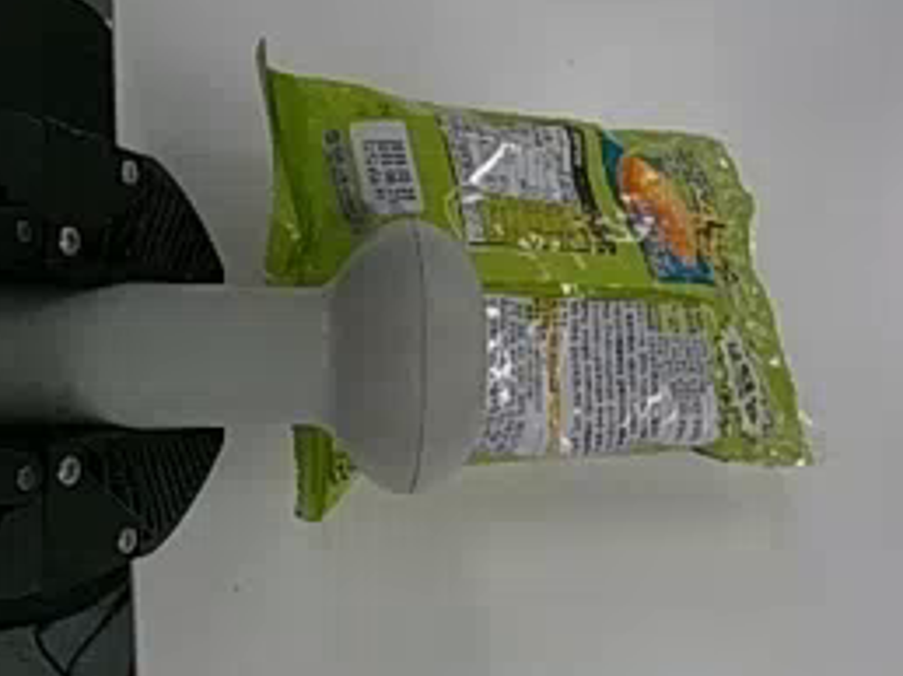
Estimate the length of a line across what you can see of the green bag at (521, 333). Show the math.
True span ≈ 13.4 cm
Opposite edges: (501, 457), (556, 122)
Span in the image = √((556 - 501)² + (457 - 122)²) = 339 px
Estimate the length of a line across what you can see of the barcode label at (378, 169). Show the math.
True span ≈ 2.0 cm
Opposite edges: (358, 173), (413, 163)
Span in the image = √((413 - 358)² + (173 - 163)²) = 56 px
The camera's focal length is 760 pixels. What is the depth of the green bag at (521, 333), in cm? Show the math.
Distance from the camera = focal length × true span / span in the image = 760 × 13.4 / 339 = 30.0 cm
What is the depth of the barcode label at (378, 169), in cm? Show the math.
Distance from the camera = focal length × true span / span in the image = 760 × 2.0 / 56 = 27.1 cm
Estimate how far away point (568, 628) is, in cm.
29.9
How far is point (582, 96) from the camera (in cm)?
39.2
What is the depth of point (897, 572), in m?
0.385
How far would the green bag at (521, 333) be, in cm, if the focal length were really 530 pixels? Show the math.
Distance from the camera = focal length × true span / span in the image = 530 × 13.4 / 339 = 20.9 cm
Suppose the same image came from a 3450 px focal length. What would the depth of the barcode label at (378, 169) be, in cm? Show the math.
Distance from the camera = focal length × true span / span in the image = 3450 × 2.0 / 56 = 123.2 cm
